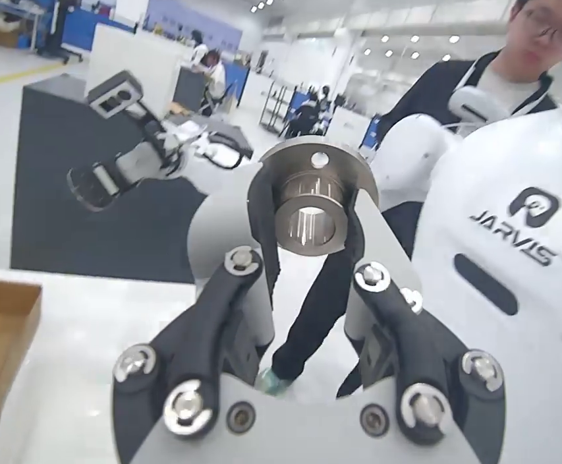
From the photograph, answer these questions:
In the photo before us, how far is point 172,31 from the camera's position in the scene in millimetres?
5808

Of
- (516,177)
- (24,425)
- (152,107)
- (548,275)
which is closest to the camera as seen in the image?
(548,275)

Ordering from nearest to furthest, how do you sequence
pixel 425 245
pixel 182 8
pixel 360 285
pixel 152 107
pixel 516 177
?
pixel 360 285, pixel 516 177, pixel 425 245, pixel 152 107, pixel 182 8

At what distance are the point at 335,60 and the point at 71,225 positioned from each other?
6.360 meters

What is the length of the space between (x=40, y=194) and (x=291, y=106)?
5.154 meters

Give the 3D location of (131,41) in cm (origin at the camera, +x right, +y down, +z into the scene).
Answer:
(-50.0, -63.0, 100.1)

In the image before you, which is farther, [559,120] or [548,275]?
[559,120]

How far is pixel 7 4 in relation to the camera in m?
4.054

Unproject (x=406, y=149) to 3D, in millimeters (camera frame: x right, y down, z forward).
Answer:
(183, -118, 435)

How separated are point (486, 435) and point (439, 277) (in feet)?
0.862

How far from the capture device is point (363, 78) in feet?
20.714

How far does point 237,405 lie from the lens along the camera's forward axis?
0.066m

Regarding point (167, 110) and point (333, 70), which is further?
point (333, 70)

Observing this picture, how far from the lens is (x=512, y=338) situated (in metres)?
0.233

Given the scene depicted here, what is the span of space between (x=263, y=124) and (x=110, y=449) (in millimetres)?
5629

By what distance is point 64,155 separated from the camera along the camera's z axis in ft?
3.440

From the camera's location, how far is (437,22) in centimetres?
519.2

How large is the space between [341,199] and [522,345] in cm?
21.2

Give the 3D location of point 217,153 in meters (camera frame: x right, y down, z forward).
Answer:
(-0.106, -0.132, 0.525)

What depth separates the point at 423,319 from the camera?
0.080 m

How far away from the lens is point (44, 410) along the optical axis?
1.480ft

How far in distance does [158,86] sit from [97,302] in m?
0.794

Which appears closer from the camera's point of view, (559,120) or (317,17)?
(559,120)
